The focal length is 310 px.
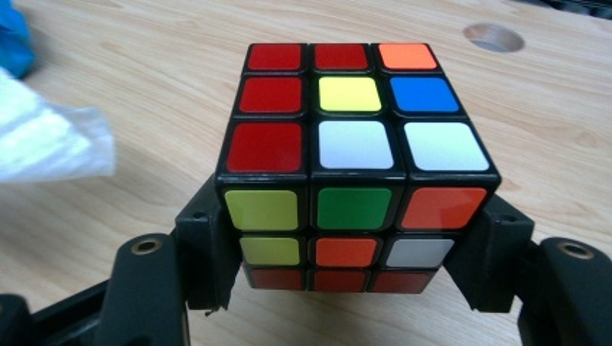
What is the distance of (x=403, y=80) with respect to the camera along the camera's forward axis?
78 millimetres

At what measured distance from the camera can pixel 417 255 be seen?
79mm

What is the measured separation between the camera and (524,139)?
0.191 metres

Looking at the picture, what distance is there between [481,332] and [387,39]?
222mm

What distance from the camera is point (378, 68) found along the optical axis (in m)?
0.081

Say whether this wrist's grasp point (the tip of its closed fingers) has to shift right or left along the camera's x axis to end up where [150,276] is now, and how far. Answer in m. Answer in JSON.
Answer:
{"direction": "left", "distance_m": 0.034}

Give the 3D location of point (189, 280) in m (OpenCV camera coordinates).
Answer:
(-0.023, 0.022, 0.063)

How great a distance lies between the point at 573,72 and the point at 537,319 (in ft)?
0.850

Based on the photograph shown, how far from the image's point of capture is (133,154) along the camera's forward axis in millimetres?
176

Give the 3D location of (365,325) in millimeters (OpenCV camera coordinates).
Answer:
(24, 60, 124)

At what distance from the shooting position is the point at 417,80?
7.8 centimetres

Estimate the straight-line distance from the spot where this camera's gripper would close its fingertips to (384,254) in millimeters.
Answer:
38

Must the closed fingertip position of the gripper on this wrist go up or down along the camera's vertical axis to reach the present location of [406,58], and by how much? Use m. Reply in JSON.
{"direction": "up", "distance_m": 0.037}

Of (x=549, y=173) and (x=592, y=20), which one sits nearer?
(x=549, y=173)

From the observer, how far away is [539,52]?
0.254 metres

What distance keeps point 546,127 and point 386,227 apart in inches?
7.53

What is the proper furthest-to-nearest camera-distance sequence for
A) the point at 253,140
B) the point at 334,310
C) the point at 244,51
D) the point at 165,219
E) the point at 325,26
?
the point at 325,26
the point at 244,51
the point at 165,219
the point at 334,310
the point at 253,140

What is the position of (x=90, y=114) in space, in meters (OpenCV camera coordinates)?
(-0.076, -0.021, 0.111)

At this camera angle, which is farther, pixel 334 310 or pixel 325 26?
pixel 325 26

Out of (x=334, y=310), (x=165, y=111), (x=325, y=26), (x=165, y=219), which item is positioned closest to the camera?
(x=334, y=310)

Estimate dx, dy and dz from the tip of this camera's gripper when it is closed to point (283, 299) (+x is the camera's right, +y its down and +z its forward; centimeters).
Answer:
(-1.8, 4.6, 1.7)

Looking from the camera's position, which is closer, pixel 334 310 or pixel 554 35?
pixel 334 310

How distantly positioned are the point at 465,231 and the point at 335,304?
0.074m

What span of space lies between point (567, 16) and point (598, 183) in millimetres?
217

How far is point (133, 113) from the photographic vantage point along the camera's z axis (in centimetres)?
19.8

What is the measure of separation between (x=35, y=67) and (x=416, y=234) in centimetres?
28.6

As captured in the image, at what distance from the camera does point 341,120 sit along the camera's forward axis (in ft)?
0.218
